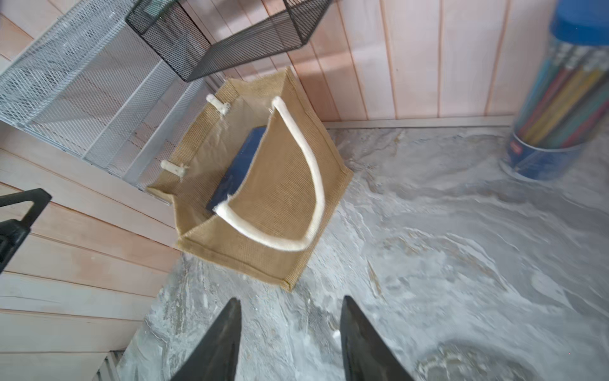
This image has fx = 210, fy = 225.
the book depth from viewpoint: 41.5cm.
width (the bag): 30.7cm.
